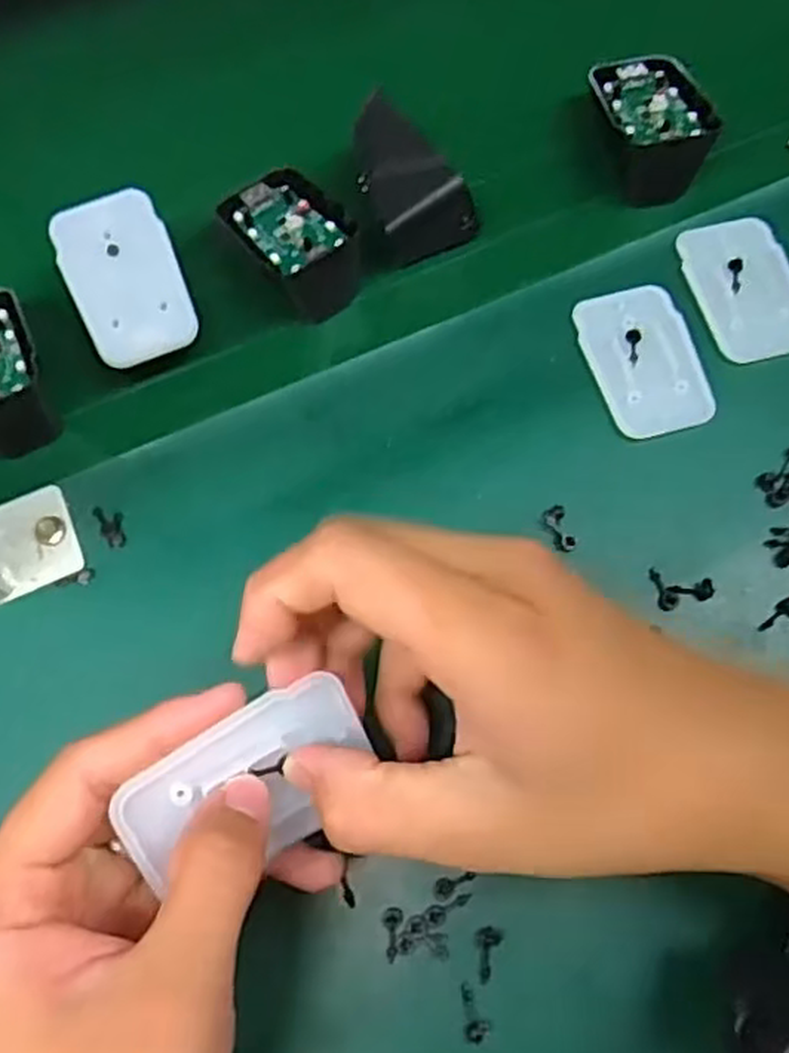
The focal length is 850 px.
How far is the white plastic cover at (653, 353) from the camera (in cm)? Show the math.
Opposite edges: (616, 292), (673, 432)
Real span ≈ 6.5 cm
Span in pixels = √((673 - 616)² + (432 - 292)²) = 151 px
Distance from the camera = focal length × real span / span in pixels = 850 × 6.5 / 151 = 36.6 cm
